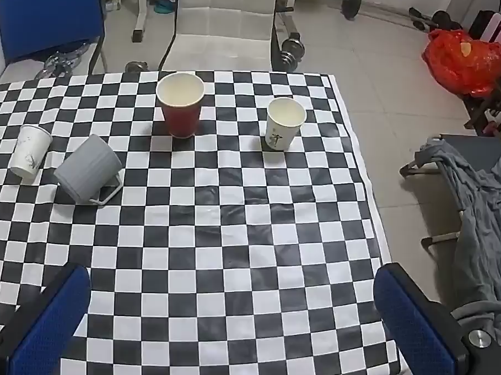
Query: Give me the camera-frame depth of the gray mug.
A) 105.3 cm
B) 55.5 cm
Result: B
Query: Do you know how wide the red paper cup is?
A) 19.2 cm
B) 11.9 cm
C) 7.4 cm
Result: C
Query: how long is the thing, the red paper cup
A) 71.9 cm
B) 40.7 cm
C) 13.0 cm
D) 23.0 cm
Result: C
